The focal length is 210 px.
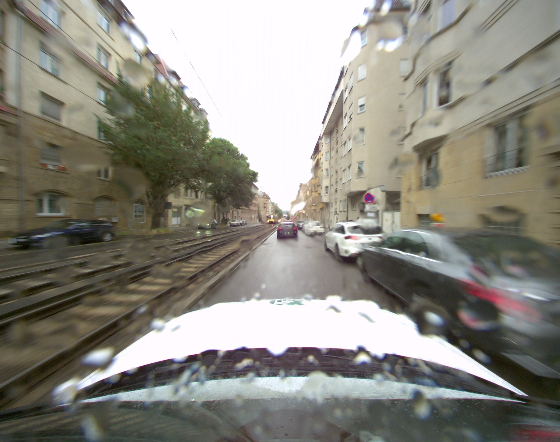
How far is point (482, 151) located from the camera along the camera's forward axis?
7150 millimetres

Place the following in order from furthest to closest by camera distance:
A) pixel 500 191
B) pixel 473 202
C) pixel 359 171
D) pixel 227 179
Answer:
pixel 227 179 → pixel 359 171 → pixel 473 202 → pixel 500 191

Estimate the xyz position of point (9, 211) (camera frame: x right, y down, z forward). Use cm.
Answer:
(-1607, -46, 1228)

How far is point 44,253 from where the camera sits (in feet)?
30.5

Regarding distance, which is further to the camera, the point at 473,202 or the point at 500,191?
the point at 473,202

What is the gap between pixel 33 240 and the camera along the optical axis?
10.1m

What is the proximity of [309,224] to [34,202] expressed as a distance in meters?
20.2

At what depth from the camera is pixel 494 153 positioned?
7196 mm

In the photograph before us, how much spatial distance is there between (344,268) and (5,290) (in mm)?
8893

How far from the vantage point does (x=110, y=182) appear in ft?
63.4

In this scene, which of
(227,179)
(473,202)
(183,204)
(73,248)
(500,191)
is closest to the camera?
(500,191)

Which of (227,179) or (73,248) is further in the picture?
(227,179)

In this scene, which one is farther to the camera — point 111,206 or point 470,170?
point 111,206

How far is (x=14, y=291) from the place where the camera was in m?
4.81

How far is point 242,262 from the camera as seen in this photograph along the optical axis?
765cm

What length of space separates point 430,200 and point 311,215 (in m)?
48.4

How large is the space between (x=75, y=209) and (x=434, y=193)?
2374 centimetres

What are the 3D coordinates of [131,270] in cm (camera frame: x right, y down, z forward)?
(-455, 150, 626)

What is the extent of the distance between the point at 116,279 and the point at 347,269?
22.2 feet

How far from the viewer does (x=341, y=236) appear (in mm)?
7824

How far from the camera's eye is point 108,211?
1958 cm

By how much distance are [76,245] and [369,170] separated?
792 inches

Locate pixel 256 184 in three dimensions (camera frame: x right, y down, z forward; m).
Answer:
(-5.37, -6.97, 41.64)
